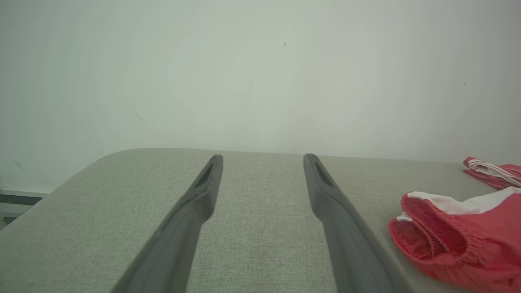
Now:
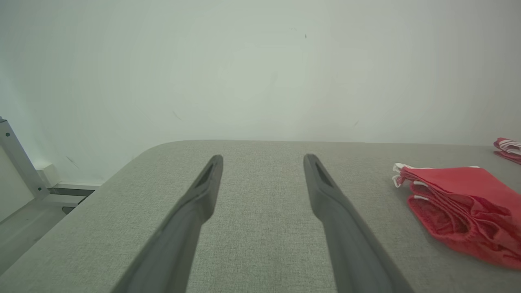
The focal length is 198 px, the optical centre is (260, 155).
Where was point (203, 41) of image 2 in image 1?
[173, 38]
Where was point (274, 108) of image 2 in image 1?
[249, 115]
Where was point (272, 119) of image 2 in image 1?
[246, 127]
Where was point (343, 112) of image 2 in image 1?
[319, 123]
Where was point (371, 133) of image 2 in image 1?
[346, 145]
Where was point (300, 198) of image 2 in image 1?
[270, 222]
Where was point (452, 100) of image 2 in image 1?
[422, 115]
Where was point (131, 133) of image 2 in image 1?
[87, 135]
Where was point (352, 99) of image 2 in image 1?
[328, 110]
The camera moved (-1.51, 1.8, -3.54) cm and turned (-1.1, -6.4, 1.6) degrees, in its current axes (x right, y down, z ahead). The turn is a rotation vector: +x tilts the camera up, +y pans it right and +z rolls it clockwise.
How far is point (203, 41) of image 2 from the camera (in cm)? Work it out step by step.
In image 1: (173, 38)
Lens distortion: small
Corrected for the turn = (173, 38) rotated by (1.1, 6.4, -1.6) degrees = (194, 40)
Disparity in x = 194 - 203 = -9 px, too small to triangulate
Depth by eye: about 54.2 cm
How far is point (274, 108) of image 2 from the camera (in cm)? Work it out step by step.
In image 1: (249, 115)
Lens distortion: small
Corrected for the turn = (249, 115) rotated by (1.1, 6.4, -1.6) degrees = (270, 111)
Disparity in x = 270 - 274 = -4 px, too small to triangulate
Depth by eye: about 61.2 cm
